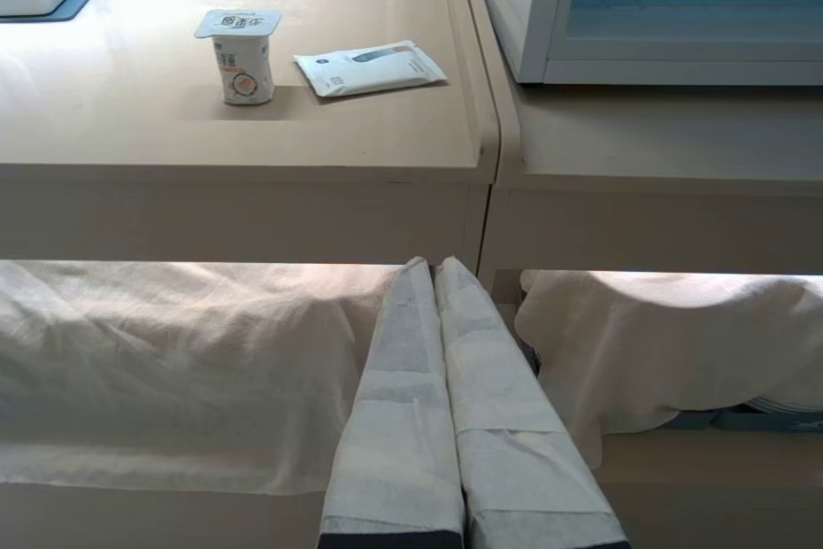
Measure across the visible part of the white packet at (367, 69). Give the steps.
True span ≈ 12.2 cm
Edges: (307, 77), (432, 61)
Span in pixels = √((432 − 307)² + (77 − 61)²) = 126 px
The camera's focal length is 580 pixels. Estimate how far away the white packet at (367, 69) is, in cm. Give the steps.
Depth = focal length × true span / span in pixels = 580 × 12.2 / 126 = 56.2 cm
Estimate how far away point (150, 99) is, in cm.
50.3
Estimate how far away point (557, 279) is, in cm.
75.5
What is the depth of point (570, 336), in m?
0.786
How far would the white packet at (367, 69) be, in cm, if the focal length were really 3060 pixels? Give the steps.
Depth = focal length × true span / span in pixels = 3060 × 12.2 / 126 = 296.3 cm
